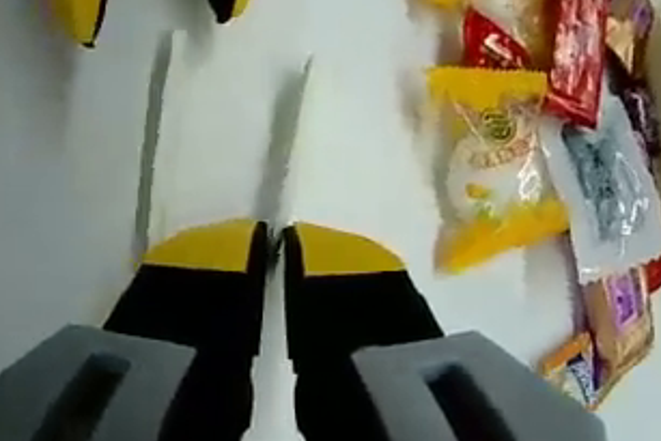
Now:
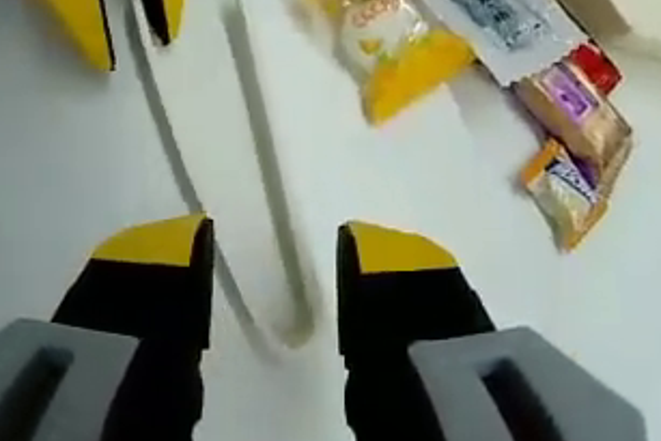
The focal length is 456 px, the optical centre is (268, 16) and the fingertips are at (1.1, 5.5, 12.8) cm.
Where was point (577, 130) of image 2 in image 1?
[613, 335]
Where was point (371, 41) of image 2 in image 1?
[480, 188]
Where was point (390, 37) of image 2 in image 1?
[502, 192]
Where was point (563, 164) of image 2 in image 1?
[584, 362]
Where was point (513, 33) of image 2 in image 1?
[609, 217]
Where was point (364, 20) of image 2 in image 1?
[485, 164]
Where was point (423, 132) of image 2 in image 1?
[481, 291]
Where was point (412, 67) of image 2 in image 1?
[507, 231]
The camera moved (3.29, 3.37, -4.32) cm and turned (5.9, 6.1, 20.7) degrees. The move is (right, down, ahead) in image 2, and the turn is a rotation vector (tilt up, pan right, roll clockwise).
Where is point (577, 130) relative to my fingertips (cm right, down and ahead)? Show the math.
Same point in image 1: (613, 335)
Lens distortion: too large to triangulate
Depth by eye ≈ 15.3 cm
Right of the camera ≈ 12.8 cm
Down from the camera ≈ 4.7 cm
From the fingertips = (right, down, depth) − fingertips = (12.8, 4.7, 15.3) − (1.1, 5.5, 12.8) = (11.7, -0.8, 2.5) cm
If I closed now, would that point be between the fingertips? no
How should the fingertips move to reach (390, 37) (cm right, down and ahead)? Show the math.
Same point in image 1: (502, 192)
Lens distortion: too large to triangulate
Depth by eye ≈ 17.0 cm
Right of the camera ≈ 4.7 cm
Down from the camera ≈ 0.8 cm
From the fingertips = (right, down, depth) − fingertips = (4.7, 0.8, 17.0) − (1.1, 5.5, 12.8) = (3.6, -4.7, 4.2) cm
If I closed now, would that point be between the fingertips? no
